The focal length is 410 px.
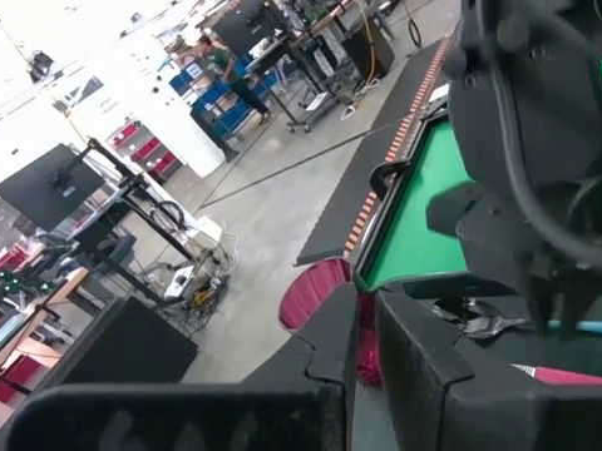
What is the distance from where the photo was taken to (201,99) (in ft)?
17.831

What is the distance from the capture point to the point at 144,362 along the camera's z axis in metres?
2.489

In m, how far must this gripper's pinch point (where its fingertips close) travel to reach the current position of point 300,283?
0.327

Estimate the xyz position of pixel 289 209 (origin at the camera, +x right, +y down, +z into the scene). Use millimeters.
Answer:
(-93, -129, 3409)

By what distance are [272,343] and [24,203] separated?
73.37 inches

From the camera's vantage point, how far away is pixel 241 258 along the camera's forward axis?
3.366 metres

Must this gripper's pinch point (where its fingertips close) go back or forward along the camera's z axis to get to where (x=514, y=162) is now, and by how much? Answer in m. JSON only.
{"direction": "forward", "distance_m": 0.059}

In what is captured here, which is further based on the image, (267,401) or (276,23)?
(276,23)

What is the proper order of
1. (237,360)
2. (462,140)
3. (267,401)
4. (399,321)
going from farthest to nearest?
(237,360) > (462,140) > (399,321) > (267,401)

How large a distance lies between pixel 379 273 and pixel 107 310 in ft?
8.086

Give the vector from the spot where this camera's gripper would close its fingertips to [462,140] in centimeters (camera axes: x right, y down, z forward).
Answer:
(5.8, -6.0, 7.7)

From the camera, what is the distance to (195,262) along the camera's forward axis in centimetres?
351.3

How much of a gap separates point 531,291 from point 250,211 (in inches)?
153.13

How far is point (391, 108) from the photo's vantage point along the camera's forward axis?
3.384 metres

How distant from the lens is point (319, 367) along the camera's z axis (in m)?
0.061

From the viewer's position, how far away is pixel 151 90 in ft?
17.520

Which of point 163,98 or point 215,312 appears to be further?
point 163,98

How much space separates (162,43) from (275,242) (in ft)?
12.335

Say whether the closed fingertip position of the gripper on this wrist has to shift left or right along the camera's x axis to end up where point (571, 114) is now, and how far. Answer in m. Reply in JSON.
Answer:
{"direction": "right", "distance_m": 0.089}

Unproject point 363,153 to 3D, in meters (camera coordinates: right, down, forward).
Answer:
(0.489, -0.561, 3.151)

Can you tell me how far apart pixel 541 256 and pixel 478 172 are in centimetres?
5.5

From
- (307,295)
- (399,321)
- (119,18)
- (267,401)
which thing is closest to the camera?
(267,401)

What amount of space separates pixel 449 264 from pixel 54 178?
3074 mm

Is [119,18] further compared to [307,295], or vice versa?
[119,18]

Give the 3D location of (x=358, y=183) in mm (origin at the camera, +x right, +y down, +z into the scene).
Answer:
(401, -291, 2814)

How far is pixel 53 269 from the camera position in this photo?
2940mm

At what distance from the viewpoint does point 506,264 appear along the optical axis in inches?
8.23
